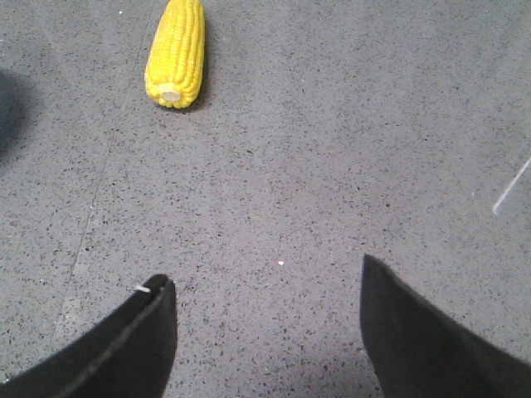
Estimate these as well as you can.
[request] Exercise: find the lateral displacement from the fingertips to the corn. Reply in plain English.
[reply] Taken left-right from the claw, the corn is located 8.4 centimetres left.
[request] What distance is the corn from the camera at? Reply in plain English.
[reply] The estimated depth of the corn from the camera is 36.9 centimetres.
